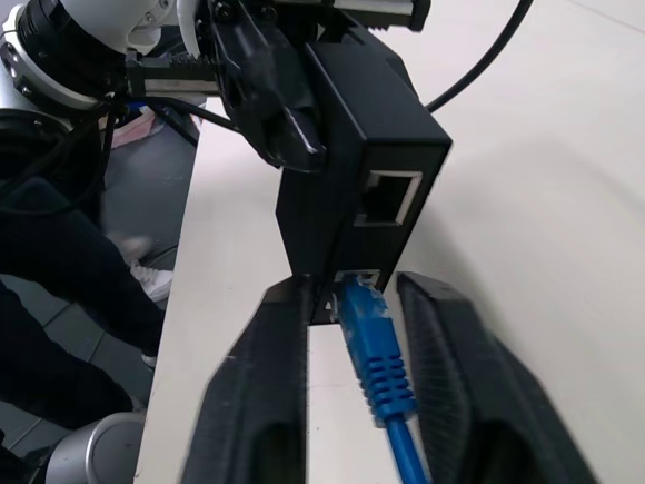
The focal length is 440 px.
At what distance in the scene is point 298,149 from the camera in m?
0.10

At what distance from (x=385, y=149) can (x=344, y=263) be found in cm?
3.1

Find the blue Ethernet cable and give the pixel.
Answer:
(377, 355)

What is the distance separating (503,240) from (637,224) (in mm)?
63

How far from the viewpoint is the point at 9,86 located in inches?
8.95

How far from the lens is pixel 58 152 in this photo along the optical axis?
0.24 metres

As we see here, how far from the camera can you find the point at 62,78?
0.22 metres

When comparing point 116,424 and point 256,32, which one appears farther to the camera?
point 116,424

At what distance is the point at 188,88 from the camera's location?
150mm

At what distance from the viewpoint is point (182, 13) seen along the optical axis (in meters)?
0.14

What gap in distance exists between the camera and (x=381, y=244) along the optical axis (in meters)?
0.10

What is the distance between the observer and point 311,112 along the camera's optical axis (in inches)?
3.92

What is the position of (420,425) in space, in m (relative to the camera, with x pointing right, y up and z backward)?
(0.017, -0.032, -0.077)

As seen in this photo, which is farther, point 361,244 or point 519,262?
point 519,262

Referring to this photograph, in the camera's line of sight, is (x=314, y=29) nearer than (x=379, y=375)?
No

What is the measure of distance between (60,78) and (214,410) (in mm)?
229

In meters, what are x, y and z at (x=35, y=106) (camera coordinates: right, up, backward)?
(-0.156, 0.074, -0.232)

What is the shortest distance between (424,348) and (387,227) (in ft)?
0.10
